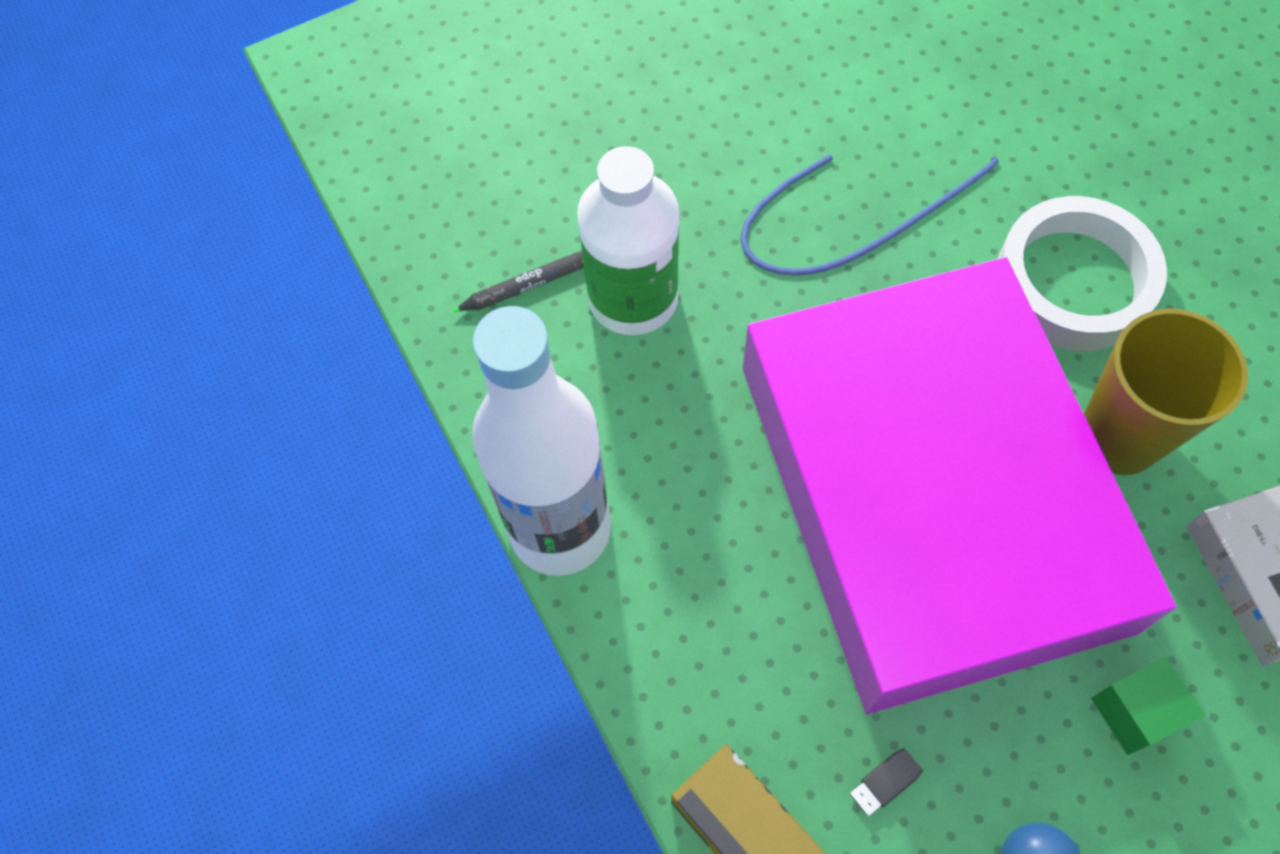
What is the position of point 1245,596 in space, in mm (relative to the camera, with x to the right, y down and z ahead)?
(330, 92, 646)

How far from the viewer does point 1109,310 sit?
0.745 meters

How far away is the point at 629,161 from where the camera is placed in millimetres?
640

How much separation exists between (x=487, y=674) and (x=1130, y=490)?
911mm

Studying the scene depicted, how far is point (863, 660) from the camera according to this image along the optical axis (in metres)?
0.616

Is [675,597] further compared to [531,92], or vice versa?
[531,92]

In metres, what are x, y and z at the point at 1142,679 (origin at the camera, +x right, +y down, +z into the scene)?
(0.262, 0.131, 0.617)

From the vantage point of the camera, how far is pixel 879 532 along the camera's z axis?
24.75 inches

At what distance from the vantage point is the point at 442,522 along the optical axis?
1.511m

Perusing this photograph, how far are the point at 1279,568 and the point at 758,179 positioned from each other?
15.41 inches

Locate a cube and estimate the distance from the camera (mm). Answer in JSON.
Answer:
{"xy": [1147, 706], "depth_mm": 611}

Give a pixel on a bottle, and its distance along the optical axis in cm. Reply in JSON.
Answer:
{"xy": [630, 244], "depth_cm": 65.9}

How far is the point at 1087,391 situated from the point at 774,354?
0.203m

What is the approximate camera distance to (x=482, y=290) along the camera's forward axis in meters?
0.751

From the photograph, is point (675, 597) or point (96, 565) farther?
point (96, 565)

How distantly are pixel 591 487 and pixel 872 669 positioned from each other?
0.170 metres

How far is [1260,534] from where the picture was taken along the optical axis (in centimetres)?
65.4

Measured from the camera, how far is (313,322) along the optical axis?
1.636m

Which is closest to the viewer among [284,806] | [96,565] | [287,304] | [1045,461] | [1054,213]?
[1045,461]
